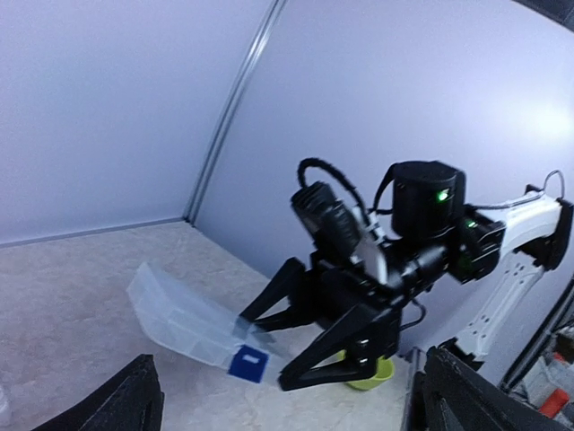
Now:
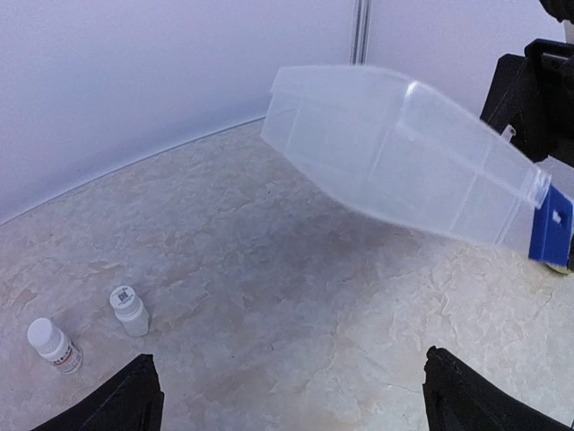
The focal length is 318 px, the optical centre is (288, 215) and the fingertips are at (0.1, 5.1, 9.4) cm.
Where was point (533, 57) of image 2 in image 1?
[313, 261]
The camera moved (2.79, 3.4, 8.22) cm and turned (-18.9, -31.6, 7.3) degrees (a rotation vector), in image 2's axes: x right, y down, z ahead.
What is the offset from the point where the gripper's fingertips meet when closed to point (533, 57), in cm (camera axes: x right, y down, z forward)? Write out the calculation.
Match in image 1: (313, 261)
Lens distortion: too large to triangulate
Estimated depth ≈ 11.7 cm
Right of the camera ≈ 12.9 cm
Down from the camera ≈ -8.3 cm
Offset = (right, down, depth) - fingertips = (12.9, -8.3, 11.7) - (0.1, 5.1, 9.4) = (12.8, -13.4, 2.3) cm
Between the fingers? no
